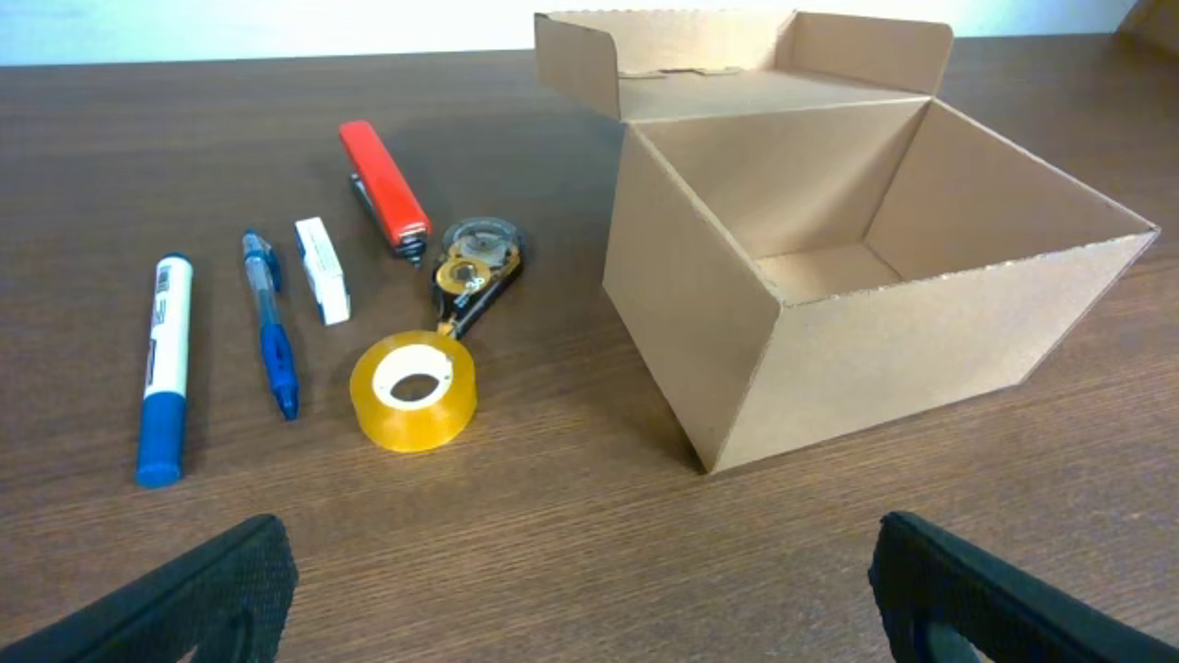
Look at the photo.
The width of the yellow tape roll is 53 millimetres.
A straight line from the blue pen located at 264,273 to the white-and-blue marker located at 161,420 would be 99 millimetres long.
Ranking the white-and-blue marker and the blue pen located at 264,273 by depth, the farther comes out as the blue pen.
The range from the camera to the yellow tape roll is 251 millimetres.
